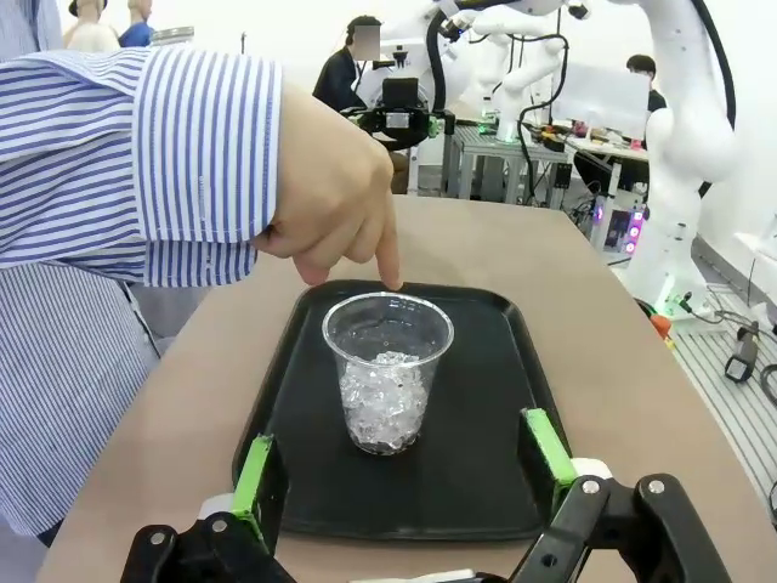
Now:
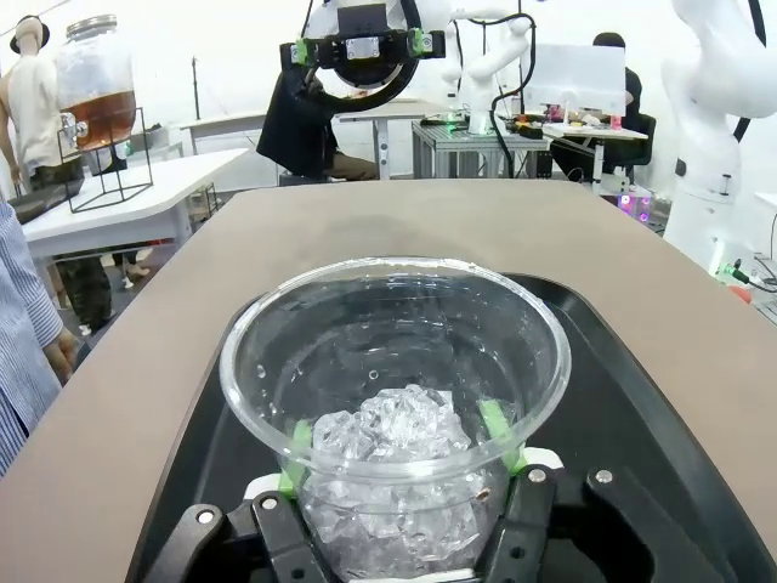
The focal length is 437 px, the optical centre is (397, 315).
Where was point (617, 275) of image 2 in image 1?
[558, 296]
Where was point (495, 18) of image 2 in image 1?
[532, 36]
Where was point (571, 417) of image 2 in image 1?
[490, 376]
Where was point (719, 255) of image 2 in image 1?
[669, 287]
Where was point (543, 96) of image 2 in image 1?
[569, 111]
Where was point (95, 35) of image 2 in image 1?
[179, 44]
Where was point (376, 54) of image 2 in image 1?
[406, 126]
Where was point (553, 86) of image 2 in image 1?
[579, 104]
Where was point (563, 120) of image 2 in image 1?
[586, 137]
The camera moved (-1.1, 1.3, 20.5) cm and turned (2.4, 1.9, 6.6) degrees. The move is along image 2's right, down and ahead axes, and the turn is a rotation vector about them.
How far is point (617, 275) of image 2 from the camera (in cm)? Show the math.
Same point in image 1: (558, 296)
Lens distortion: too large to triangulate
Estimated depth ≈ 38.5 cm
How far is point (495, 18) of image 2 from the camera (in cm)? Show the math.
Same point in image 1: (532, 36)
Lens distortion: too large to triangulate
Estimated depth ≈ 180.6 cm
